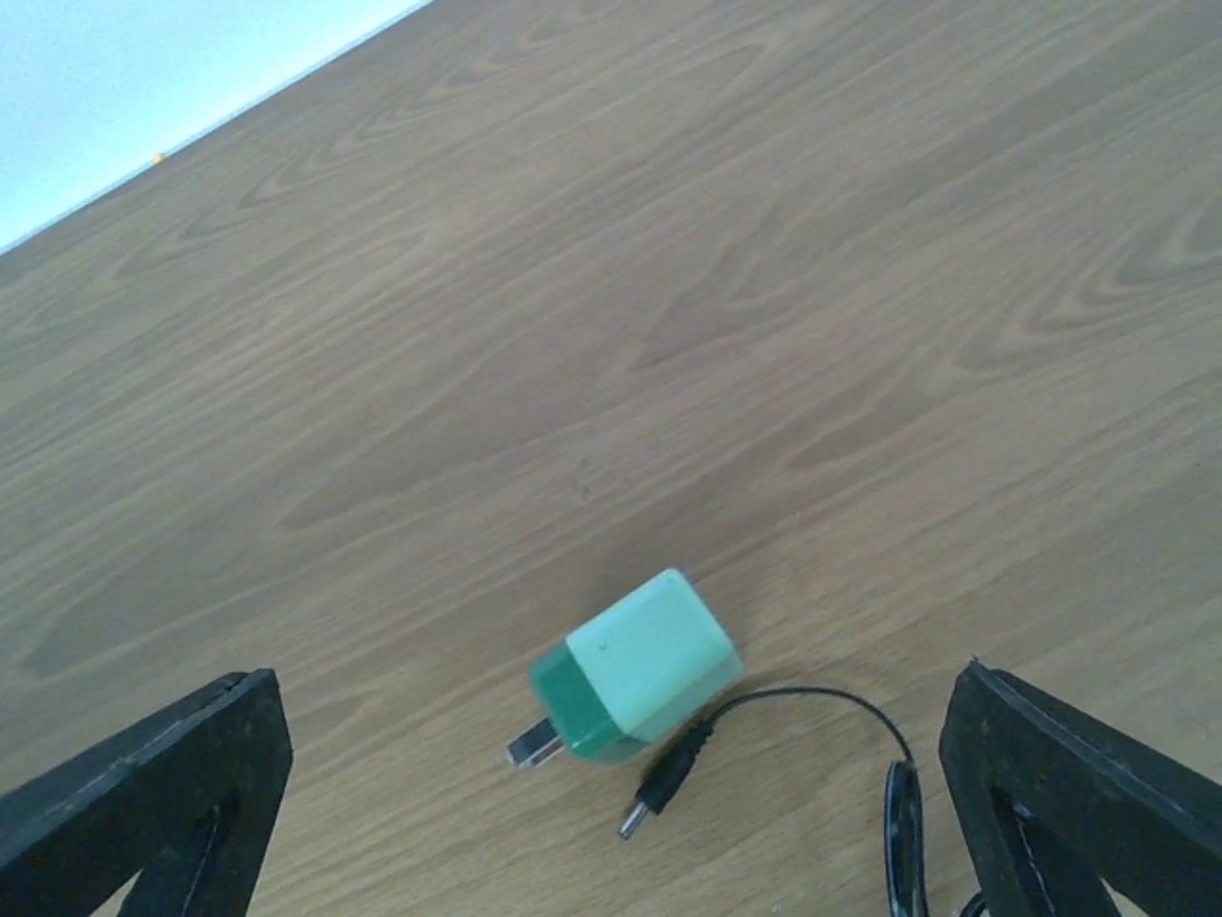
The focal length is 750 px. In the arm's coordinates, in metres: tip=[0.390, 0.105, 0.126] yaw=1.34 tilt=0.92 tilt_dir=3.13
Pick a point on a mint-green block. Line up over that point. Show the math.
Mint-green block: at (655, 658)
Spot straight below the gripper: (738, 762)
Error right in the image ~ -0.011 m
Error up in the image ~ 0.020 m
Image right, in the arm's axes = (cos(yaw), sin(yaw)) = (cos(1.34), sin(1.34)) = (0.229, 0.973)
Image up, in the arm's axes = (-sin(yaw), cos(yaw)) = (-0.973, 0.229)
Move = error right * image right + error up * image up = -0.011 * (0.229, 0.973) + 0.020 * (-0.973, 0.229) = (-0.022, -0.006) m
New position = tip + move = (0.390, 0.105) + (-0.022, -0.006) = (0.368, 0.099) m
Distance to move = sqrt((-0.022)**2 + (-0.006)**2) = 0.023 m
Already lined up (within 0.02 m)? 0.023 >= 0.02, so no
